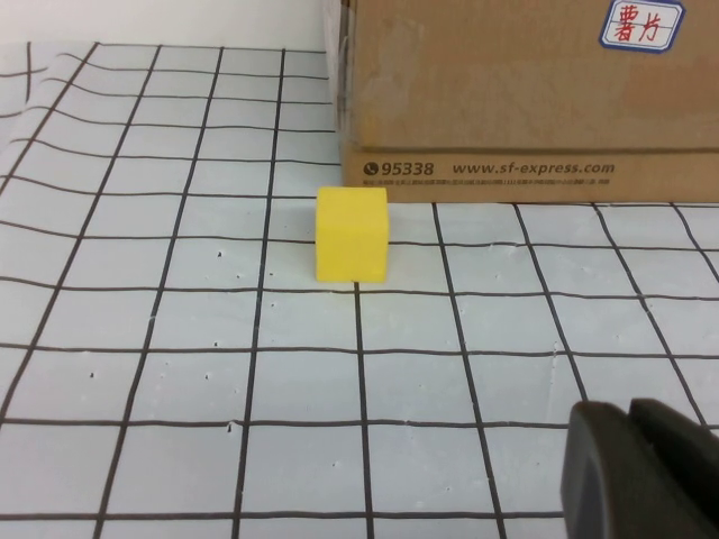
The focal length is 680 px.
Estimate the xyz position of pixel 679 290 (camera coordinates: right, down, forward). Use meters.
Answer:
(0.171, 0.006, 0.361)

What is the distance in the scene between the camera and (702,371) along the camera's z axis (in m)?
0.320

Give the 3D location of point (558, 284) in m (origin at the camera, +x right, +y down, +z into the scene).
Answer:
(0.108, 0.003, 0.360)

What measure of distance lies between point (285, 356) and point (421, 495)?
9.0 cm

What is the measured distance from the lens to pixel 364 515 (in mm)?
257

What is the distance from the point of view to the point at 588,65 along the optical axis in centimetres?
34.6

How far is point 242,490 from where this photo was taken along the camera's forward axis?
0.263 meters

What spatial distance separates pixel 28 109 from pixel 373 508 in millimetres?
366

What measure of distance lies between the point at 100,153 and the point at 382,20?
21.1 centimetres

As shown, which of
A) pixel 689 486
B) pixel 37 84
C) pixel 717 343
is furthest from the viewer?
pixel 37 84

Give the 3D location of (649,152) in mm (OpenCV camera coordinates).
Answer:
(168, -72, 390)

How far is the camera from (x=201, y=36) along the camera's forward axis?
0.550m

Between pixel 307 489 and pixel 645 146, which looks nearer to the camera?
pixel 307 489

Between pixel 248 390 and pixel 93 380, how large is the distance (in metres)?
0.068

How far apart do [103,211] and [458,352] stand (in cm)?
21.5

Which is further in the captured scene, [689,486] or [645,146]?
[645,146]

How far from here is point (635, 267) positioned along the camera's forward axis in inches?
14.72

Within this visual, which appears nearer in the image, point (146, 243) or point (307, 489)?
point (307, 489)

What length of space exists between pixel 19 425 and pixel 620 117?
330mm

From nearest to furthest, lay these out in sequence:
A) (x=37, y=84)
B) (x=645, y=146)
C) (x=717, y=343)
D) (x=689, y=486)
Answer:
(x=689, y=486)
(x=717, y=343)
(x=645, y=146)
(x=37, y=84)

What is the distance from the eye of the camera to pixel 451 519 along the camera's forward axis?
0.846ft

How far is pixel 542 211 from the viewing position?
0.409 m

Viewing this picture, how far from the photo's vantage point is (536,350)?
0.324 metres
